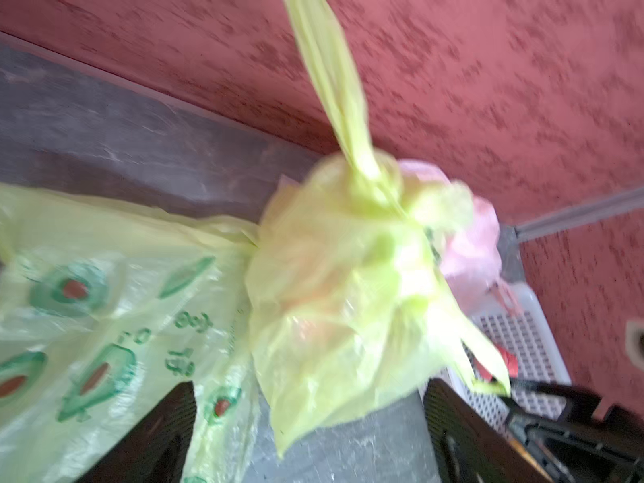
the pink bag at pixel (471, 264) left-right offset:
Right by 18cm
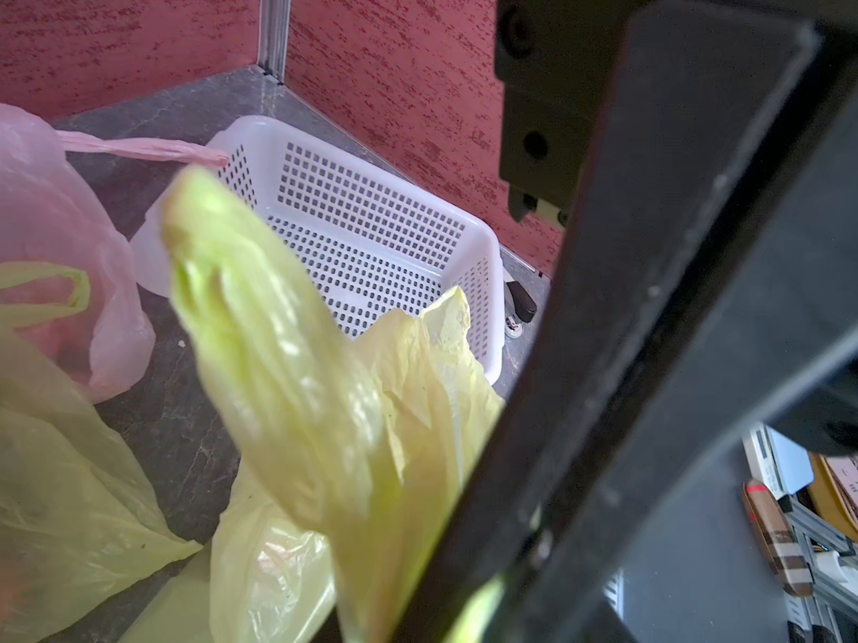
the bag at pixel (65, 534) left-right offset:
Left by 23cm
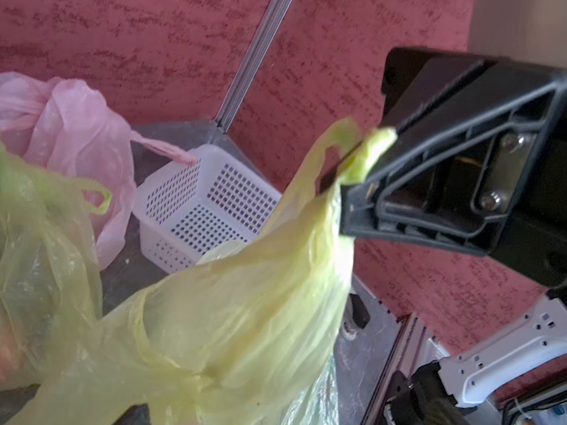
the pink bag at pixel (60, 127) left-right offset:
Left by 26cm
